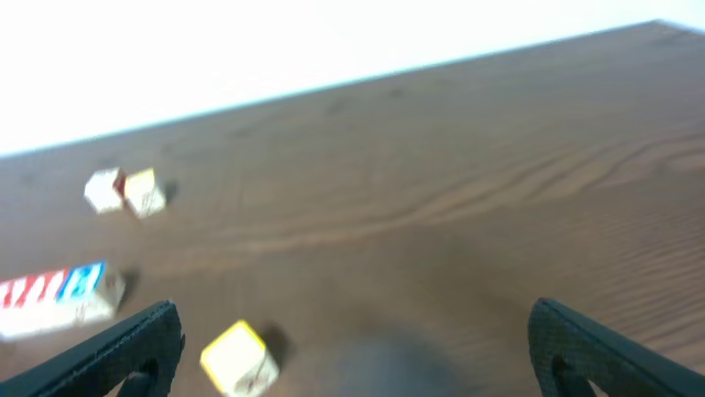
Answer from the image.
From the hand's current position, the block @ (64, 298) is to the left.
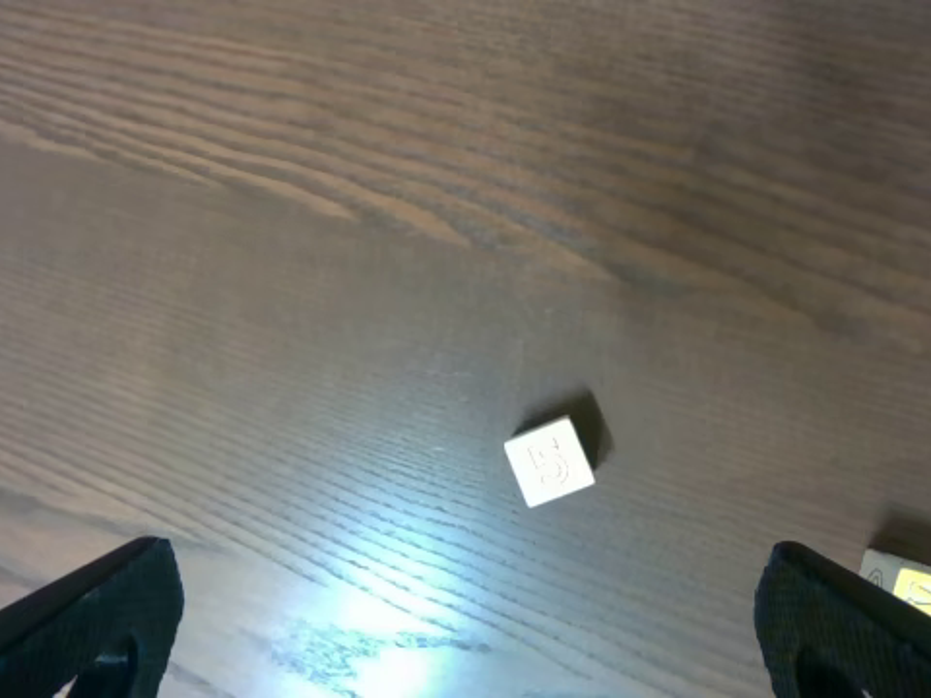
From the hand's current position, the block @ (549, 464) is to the right.
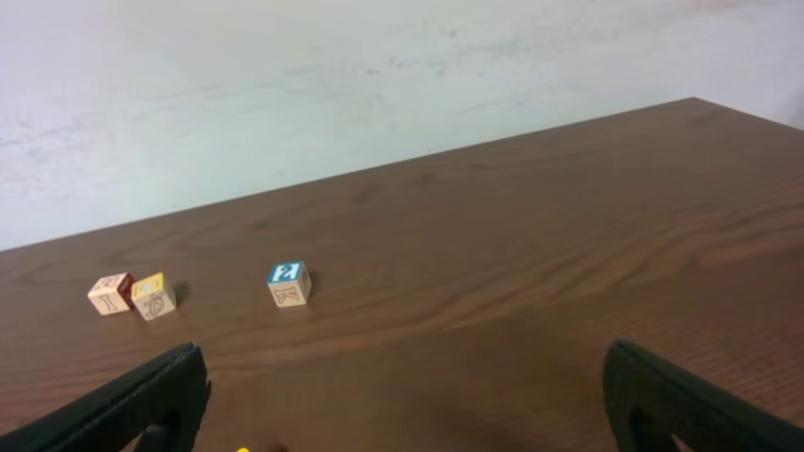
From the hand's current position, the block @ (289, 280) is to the left.
